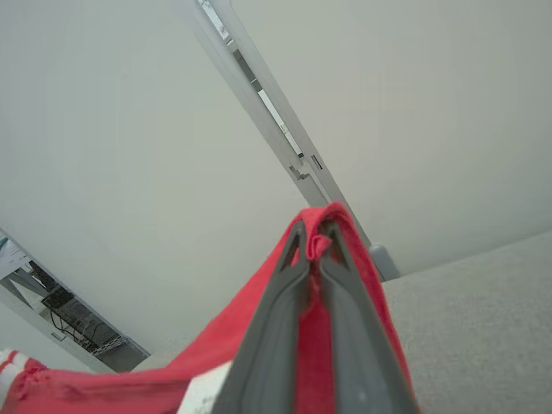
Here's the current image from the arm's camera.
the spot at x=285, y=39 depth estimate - 49.9 centimeters.
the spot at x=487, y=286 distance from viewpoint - 28.7 centimeters.
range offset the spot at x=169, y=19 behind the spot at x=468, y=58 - 11.0 centimeters.
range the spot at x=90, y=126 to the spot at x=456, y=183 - 83.1 centimeters.
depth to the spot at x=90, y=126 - 70.7 centimeters.
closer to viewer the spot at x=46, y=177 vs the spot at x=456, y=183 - The spot at x=456, y=183.
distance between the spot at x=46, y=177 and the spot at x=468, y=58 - 104.5 centimeters.
